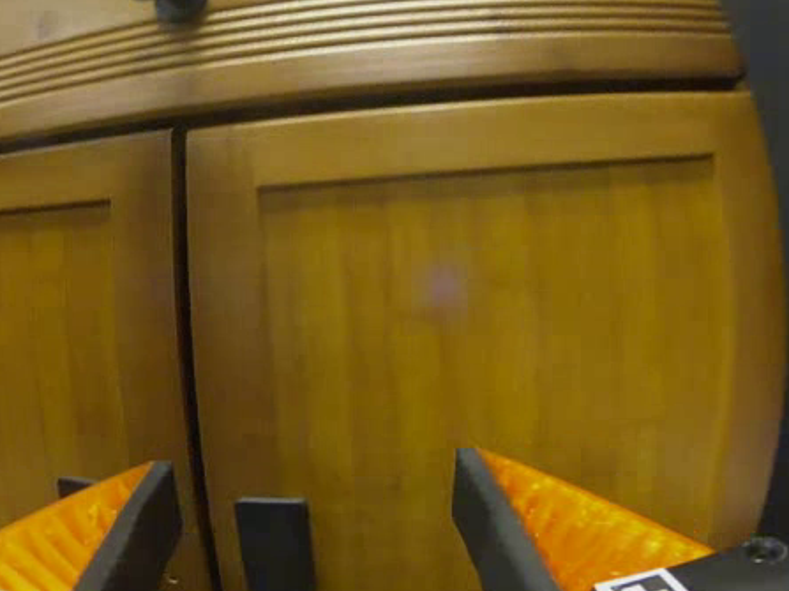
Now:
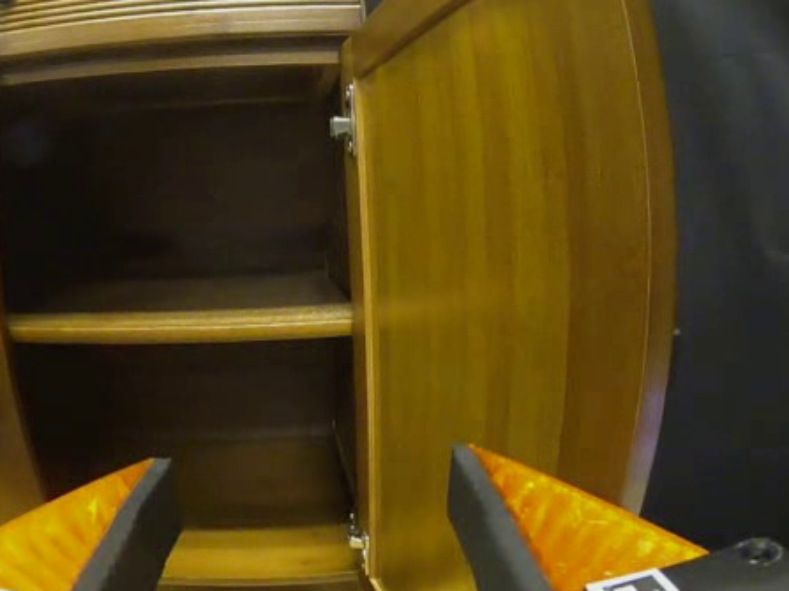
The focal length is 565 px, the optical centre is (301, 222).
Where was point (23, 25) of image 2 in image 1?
[219, 56]
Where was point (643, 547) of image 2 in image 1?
on the gripper
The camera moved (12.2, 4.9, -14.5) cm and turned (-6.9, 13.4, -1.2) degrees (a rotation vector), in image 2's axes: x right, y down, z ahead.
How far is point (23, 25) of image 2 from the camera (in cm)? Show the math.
In image 1: (219, 56)
Lens distortion: too large to triangulate
Depth by eye ≈ 38.4 cm
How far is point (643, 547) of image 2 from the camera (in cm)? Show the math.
In image 1: it moves with the camera, so can't triangulate
Depth by eye ≈ 7.8 cm
